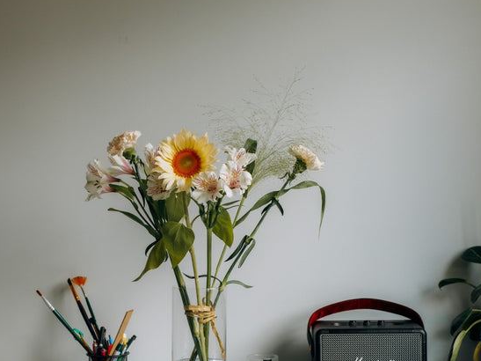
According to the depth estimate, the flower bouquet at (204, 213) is 2.1 m from the camera.
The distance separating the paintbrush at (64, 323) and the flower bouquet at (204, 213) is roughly 0.4 m.
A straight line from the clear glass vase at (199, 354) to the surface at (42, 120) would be 0.7 m long.
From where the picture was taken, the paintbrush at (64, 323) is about 2.3 m away.
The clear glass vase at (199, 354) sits 2.1 m from the camera.
